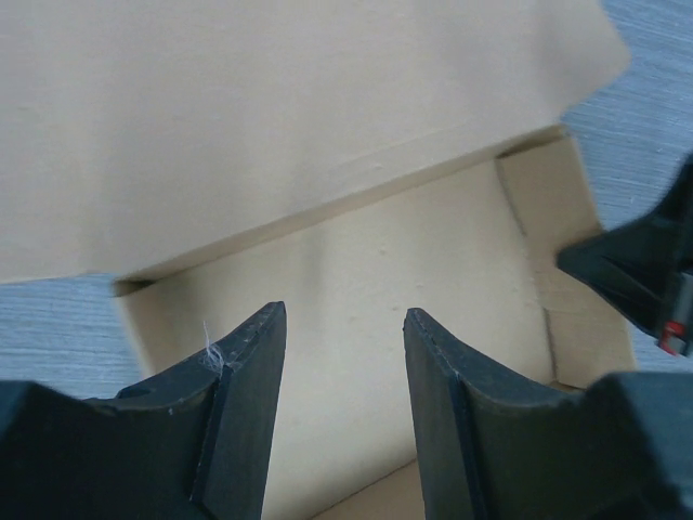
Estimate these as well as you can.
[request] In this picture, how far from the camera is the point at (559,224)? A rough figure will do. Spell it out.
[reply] twenty-eight centimetres
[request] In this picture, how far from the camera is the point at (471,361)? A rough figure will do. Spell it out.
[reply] nine centimetres
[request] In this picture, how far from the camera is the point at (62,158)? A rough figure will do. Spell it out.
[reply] twenty-four centimetres
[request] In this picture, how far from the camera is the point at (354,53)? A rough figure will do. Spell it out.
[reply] twenty-seven centimetres
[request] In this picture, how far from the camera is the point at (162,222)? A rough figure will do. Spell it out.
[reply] twenty-five centimetres
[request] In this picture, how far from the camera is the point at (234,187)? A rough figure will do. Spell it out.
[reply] twenty-six centimetres
